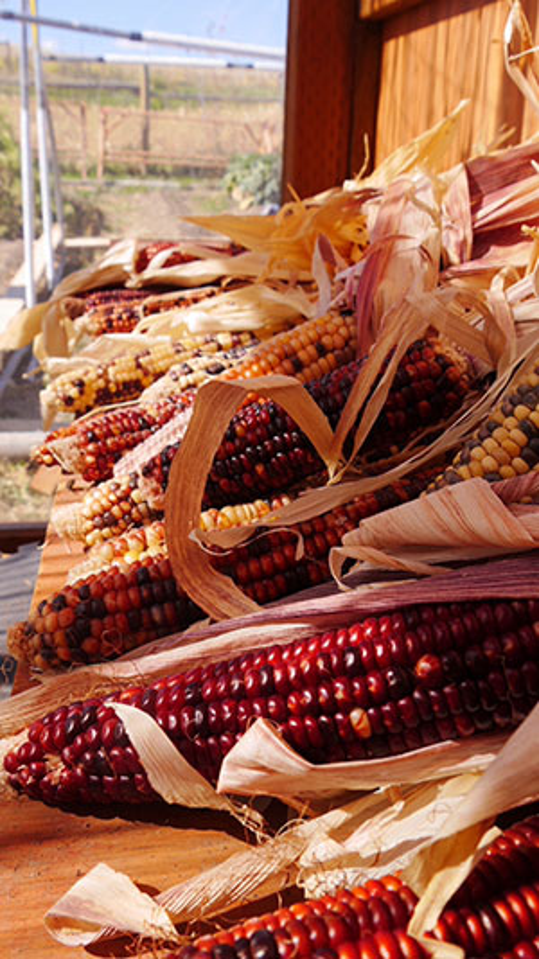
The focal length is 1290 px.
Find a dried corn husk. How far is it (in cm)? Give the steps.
Position in the image: (234, 313)
Endpoints: (135, 327), (313, 302)
Apparent size = √((313 − 135)² + (327 − 302)²) = 180 px
Actual size ≈ 10.8 cm
Depth = focal length × actual size / apparent size = 1290 × 10.8 / 180 = 77.4 cm
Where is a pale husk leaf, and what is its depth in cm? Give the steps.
Position in the image: (329, 780)
Endpoints: (221, 773), (494, 755)
Apparent size = √((494 − 221)² + (773 − 755)²) = 274 px
Actual size ≈ 8.8 cm
Depth = focal length × actual size / apparent size = 1290 × 8.8 / 274 = 41.4 cm
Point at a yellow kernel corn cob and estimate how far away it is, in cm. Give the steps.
Position in the image: (157, 536)
Endpoints: (70, 571), (288, 498)
Apparent size = √((288 − 70)² + (571 − 498)²) = 230 px
Actual size ≈ 9.5 cm
Depth = focal length × actual size / apparent size = 1290 × 9.5 / 230 = 53.3 cm
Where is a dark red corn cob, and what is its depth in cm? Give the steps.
Position in the image: (164, 604)
Endpoints: (13, 647), (423, 485)
Apparent size = √((423 − 13)² + (647 − 485)²) = 441 px
Actual size ≈ 17.2 cm
Depth = focal length × actual size / apparent size = 1290 × 17.2 / 441 = 50.3 cm
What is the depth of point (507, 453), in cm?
48.5
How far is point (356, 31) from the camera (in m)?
0.999
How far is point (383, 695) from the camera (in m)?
0.432
